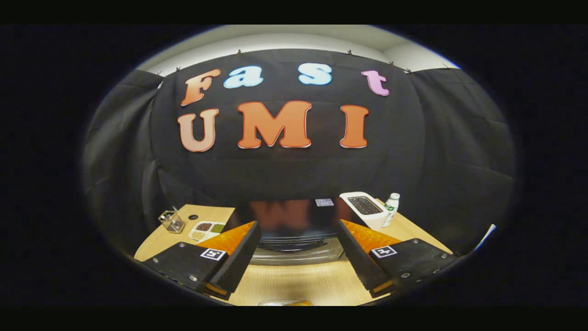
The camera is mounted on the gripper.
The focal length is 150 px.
Who is nearer to the camera, the green label located at [391, 208] or the light wooden table located at [312, 282]? Answer: light wooden table
farther from camera: the small pale label located at [324, 202] or the spot at [381, 116]? Answer: spot at [381, 116]
the depth at the spot at [406, 126]? Give it in meters. Answer: 0.723
how far the light wooden table located at [312, 282] from the small pale label located at [324, 202]
Give it in meters. Answer: 0.288
